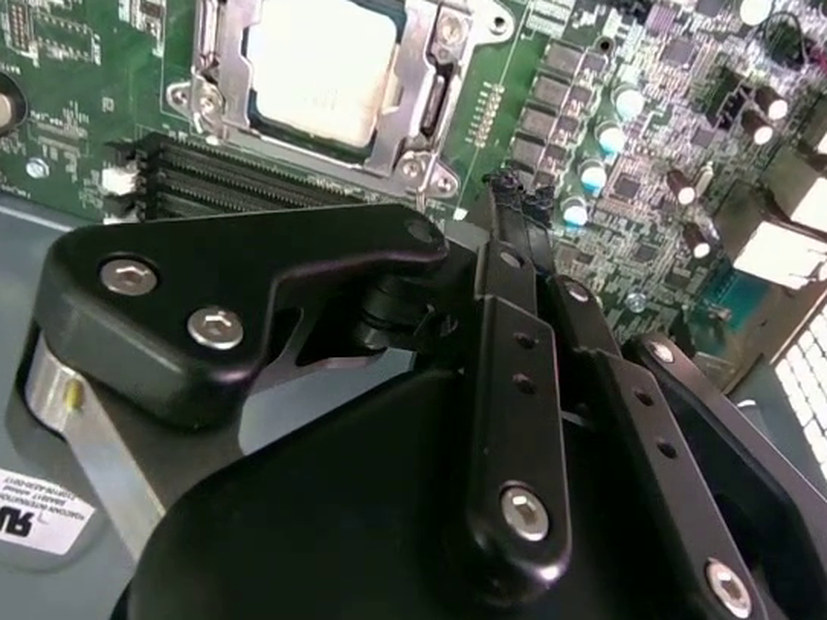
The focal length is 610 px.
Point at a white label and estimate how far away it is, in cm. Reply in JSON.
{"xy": [20, 510], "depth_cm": 14.7}
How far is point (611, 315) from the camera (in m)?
0.232
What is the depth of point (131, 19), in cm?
19.1
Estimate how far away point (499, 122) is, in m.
0.196
